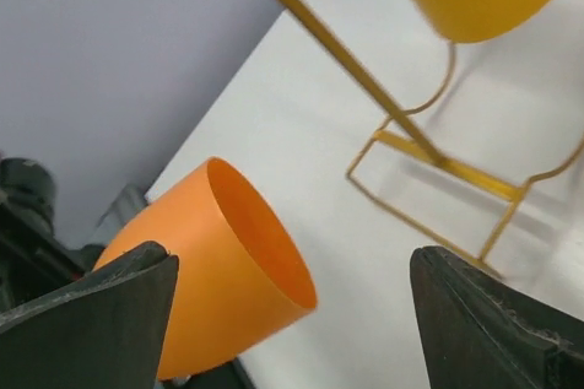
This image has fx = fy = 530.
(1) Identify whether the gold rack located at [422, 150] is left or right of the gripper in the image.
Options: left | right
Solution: right
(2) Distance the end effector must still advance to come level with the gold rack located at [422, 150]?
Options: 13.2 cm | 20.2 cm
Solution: 20.2 cm
